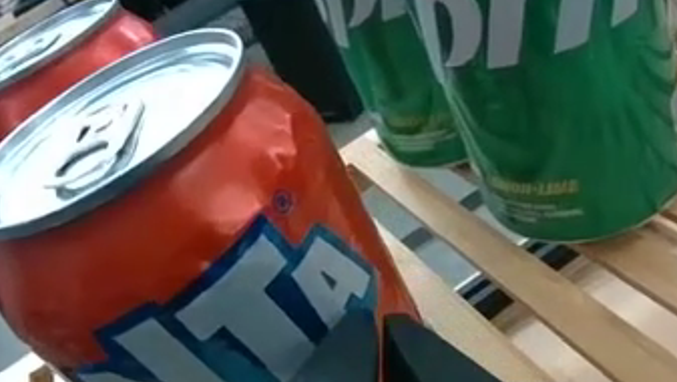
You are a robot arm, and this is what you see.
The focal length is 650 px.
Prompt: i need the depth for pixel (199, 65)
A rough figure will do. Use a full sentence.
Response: The camera sees pixel (199, 65) at a depth of 12 cm.

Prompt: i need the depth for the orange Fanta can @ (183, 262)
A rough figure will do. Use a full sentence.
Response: The camera sees the orange Fanta can @ (183, 262) at a depth of 10 cm.

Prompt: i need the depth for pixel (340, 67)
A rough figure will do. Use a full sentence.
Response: The camera sees pixel (340, 67) at a depth of 230 cm.

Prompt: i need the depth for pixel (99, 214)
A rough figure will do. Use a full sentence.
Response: The camera sees pixel (99, 214) at a depth of 10 cm.

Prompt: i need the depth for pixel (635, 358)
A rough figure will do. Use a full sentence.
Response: The camera sees pixel (635, 358) at a depth of 17 cm.

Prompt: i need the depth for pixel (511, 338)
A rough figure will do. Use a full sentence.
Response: The camera sees pixel (511, 338) at a depth of 21 cm.

